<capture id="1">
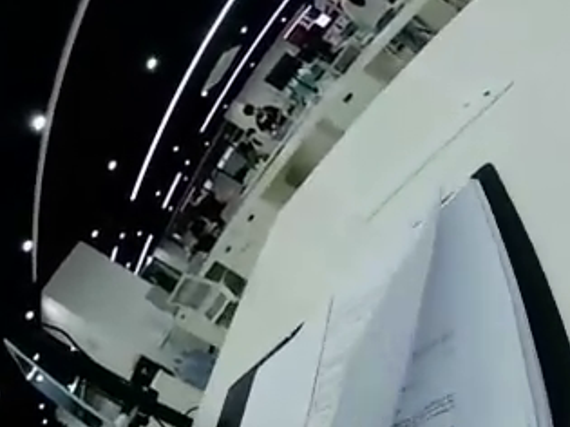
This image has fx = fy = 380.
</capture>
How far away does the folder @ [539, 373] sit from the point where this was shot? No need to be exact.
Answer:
0.13 m
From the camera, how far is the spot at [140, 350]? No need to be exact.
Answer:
4.05 m
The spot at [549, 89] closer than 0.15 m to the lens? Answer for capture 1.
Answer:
no
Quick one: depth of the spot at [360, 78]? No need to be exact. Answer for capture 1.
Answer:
2.18 m
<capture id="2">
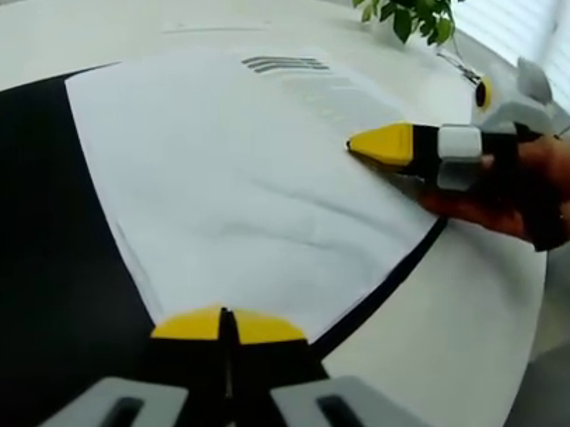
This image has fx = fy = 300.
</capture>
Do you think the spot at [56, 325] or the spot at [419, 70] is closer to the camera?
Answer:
the spot at [56, 325]
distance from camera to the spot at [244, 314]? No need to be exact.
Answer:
0.11 m
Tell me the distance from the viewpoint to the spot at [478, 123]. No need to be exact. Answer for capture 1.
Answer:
0.34 m
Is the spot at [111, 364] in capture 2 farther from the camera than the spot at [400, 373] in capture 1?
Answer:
no
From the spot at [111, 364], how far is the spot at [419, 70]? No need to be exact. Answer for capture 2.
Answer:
0.77 m
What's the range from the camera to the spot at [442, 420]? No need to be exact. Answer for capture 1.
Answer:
0.15 m
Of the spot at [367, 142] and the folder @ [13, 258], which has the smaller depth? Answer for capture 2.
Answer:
the folder @ [13, 258]
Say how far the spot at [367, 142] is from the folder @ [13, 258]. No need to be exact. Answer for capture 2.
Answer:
0.24 m
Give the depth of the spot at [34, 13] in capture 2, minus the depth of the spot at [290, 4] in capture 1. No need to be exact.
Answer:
-5.75 m
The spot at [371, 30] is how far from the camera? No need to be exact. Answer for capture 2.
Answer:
0.85 m
